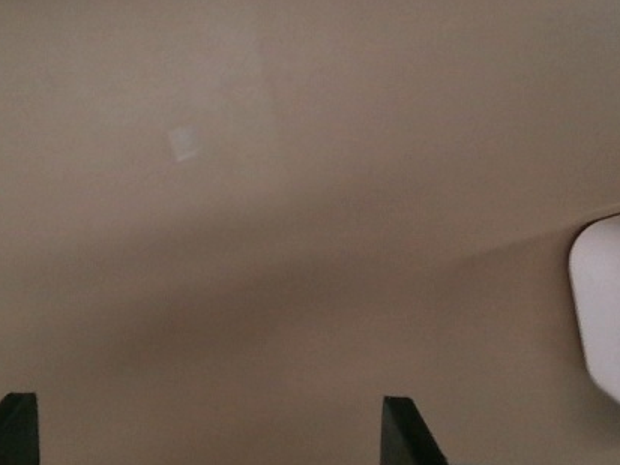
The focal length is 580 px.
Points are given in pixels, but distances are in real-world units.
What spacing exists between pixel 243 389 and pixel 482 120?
1.190 feet

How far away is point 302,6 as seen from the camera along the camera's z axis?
1.779 ft

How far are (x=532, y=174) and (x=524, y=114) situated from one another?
0.062m

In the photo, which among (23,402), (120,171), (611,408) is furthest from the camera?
(611,408)

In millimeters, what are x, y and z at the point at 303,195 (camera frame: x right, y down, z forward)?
(-7, -37, 576)

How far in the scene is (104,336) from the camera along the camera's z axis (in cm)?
56.3

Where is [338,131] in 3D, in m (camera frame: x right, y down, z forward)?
(0.027, -0.100, 0.570)

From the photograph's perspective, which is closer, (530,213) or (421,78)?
(421,78)

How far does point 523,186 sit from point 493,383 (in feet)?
0.690

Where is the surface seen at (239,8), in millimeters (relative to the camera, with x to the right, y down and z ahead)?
(-66, -212, 531)

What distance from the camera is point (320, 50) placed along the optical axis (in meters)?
0.553

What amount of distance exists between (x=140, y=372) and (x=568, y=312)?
0.450m

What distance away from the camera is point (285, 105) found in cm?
55.6

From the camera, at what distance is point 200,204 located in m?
0.558

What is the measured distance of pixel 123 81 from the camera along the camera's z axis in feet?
1.718

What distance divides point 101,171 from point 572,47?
0.484 m

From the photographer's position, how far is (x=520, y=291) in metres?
0.637

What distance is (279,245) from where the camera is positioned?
1.903 feet

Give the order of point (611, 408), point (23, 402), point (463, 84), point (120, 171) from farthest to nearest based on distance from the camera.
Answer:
point (611, 408) > point (463, 84) > point (120, 171) > point (23, 402)

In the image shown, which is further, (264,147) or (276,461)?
(276,461)

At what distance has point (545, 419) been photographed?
0.669 m

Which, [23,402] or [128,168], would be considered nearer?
[23,402]

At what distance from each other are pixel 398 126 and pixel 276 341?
24.7cm
